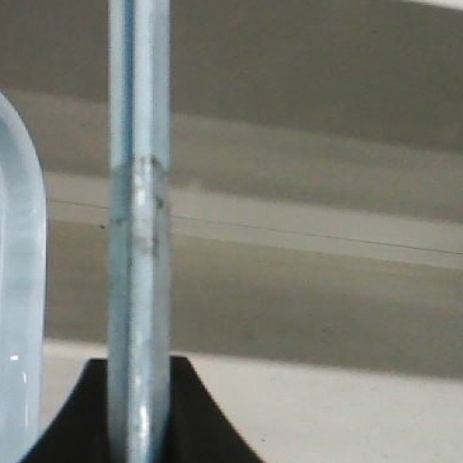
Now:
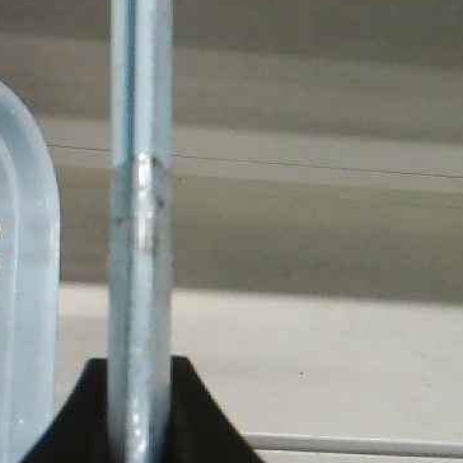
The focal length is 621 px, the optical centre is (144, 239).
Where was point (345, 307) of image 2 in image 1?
[307, 373]
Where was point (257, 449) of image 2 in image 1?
out of view
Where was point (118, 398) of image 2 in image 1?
on the gripper
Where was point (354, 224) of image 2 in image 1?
[319, 290]
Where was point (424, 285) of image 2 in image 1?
[384, 354]
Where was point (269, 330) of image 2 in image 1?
[232, 392]
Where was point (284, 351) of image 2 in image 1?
[245, 415]
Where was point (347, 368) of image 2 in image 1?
[307, 435]
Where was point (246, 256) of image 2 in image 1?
[213, 316]
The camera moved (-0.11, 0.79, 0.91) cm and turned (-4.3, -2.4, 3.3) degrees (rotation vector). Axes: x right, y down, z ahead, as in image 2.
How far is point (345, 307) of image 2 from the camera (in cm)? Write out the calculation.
In image 1: (307, 373)
Lens distortion: small
With the camera's turn undone = (307, 373) rotated by (4.3, 2.4, -3.3) degrees = (339, 316)
Disparity in y = 316 − 307 = 9 px, too small to triangulate
Estimated depth ≈ 45.2 cm
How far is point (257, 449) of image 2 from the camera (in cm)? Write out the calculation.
In image 1: out of view, so can't triangulate
Estimated depth ≈ 34.4 cm
